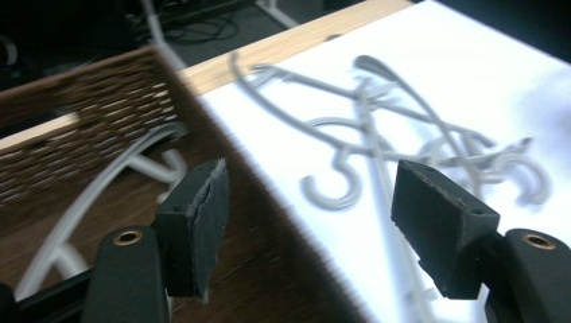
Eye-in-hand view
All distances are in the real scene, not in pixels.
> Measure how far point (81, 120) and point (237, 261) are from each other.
20.2 cm
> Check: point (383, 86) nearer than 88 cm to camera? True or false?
true
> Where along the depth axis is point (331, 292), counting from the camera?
16.3 cm
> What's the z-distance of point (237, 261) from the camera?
27.2 cm
